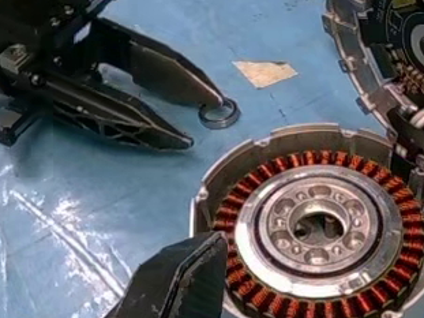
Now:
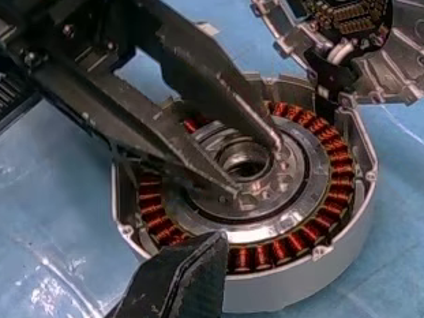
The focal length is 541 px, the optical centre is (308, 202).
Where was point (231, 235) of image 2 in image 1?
[301, 288]
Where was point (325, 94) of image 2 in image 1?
[402, 154]
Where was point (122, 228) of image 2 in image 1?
hidden
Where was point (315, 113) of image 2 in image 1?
[390, 171]
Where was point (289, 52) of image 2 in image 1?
[371, 109]
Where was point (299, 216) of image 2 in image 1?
[369, 276]
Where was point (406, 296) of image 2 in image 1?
out of view
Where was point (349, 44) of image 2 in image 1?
out of view
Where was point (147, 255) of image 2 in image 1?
hidden
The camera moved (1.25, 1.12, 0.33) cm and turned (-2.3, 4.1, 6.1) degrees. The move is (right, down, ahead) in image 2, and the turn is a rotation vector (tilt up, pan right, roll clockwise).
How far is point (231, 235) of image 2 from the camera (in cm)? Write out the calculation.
In image 1: (301, 288)
Lens distortion: small
Corrected for the turn = (301, 288) rotated by (2.3, -4.1, -6.1) degrees = (270, 268)
Parallax in x = 270 - 231 = 39 px
Pixels from centre = 270 - 308 = -38 px
Depth = (focal length * move right - pixels from centre * move ahead) / parallax = (541 * 1.25 - (-38) * 0.33) / 39 = (676.25 - (-12.54)) / 39 = 688.79 / 39 = 17.7 cm
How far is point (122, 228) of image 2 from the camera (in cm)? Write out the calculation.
In image 1: hidden, so can't triangulate
Depth by eye ≈ 17.1 cm
